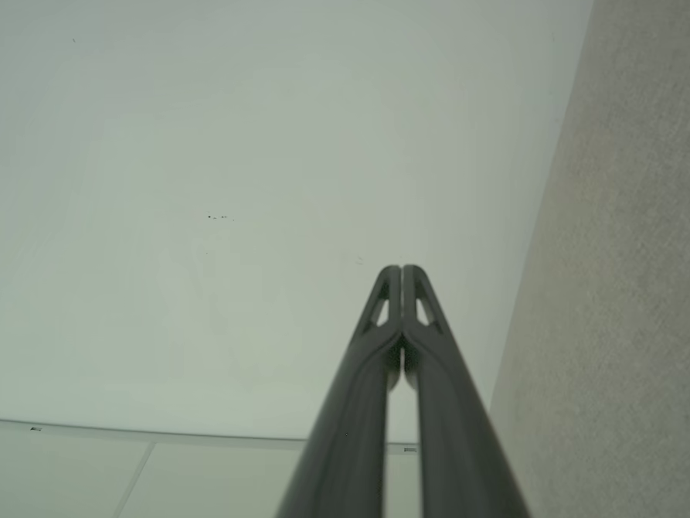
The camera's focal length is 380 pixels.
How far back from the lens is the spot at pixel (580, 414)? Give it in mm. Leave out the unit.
259
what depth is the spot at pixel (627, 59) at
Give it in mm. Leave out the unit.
204
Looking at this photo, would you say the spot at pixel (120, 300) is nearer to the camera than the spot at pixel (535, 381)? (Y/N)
N
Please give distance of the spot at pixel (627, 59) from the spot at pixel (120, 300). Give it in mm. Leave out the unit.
891
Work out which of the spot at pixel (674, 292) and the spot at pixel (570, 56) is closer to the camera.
spot at pixel (674, 292)
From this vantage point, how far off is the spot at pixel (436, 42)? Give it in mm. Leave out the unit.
472
